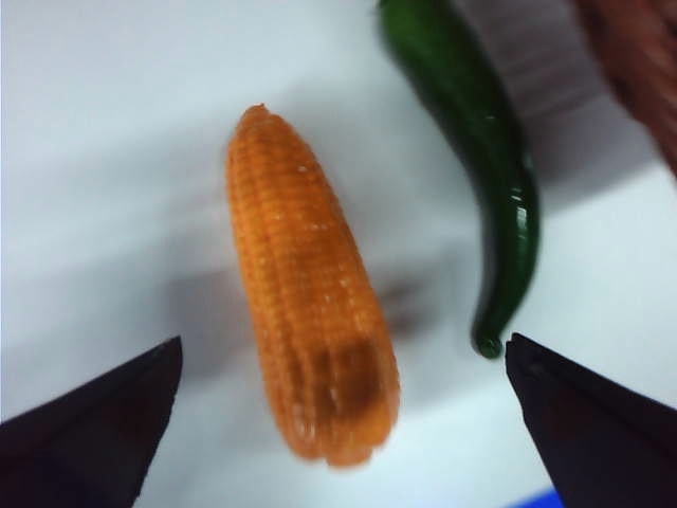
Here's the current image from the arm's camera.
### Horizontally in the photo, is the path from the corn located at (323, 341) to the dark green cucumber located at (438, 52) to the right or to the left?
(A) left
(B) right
(B) right

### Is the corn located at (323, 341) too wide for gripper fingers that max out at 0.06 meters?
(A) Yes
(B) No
(B) No

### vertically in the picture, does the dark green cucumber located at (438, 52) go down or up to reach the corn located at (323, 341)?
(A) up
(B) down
(B) down

